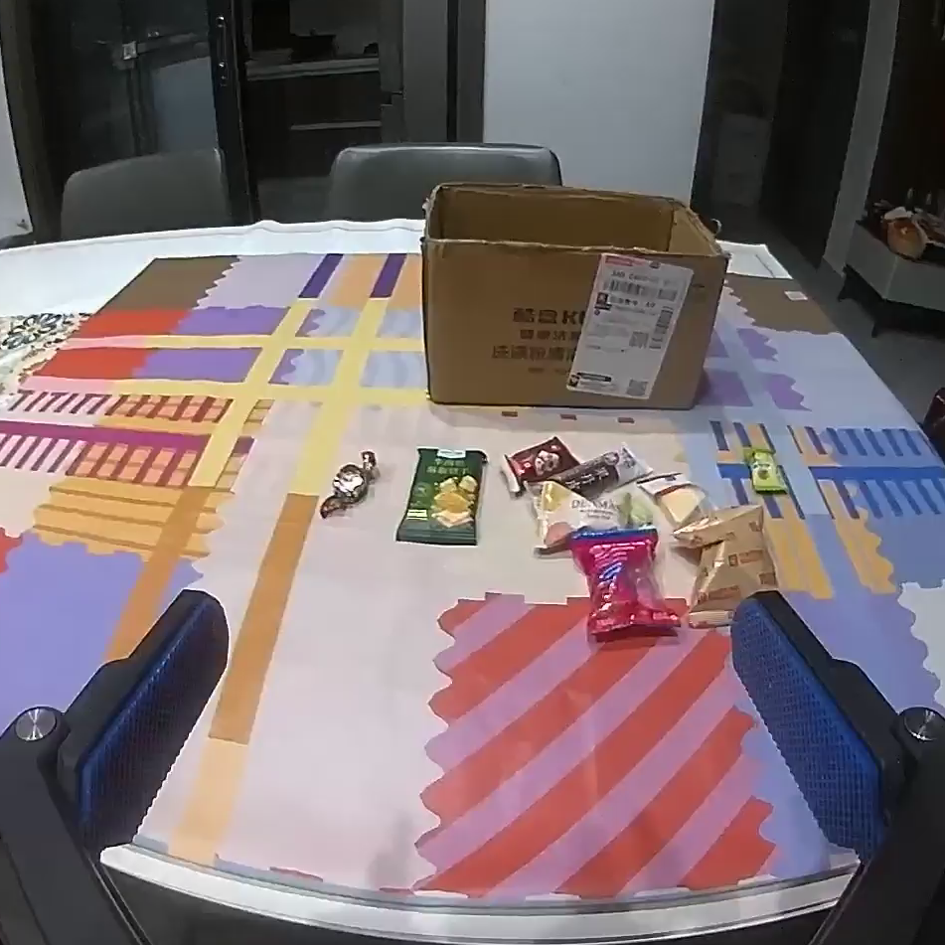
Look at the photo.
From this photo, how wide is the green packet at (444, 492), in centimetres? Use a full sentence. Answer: The width of the green packet at (444, 492) is 4.9 centimeters.
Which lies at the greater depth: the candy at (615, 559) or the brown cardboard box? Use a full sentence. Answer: Comparing the brown cardboard box and the candy at (615, 559), the more distant object is the brown cardboard box.
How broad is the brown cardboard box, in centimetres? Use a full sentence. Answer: For the brown cardboard box, the width is 23.4 centimeters.
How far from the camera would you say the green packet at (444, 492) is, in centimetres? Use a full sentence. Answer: The camera sees the green packet at (444, 492) at a depth of 42.9 centimeters.
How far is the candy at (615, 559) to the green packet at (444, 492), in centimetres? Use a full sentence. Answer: The estimated distance from the green packet at (444, 492) to the candy at (615, 559) is 13.2 centimeters.
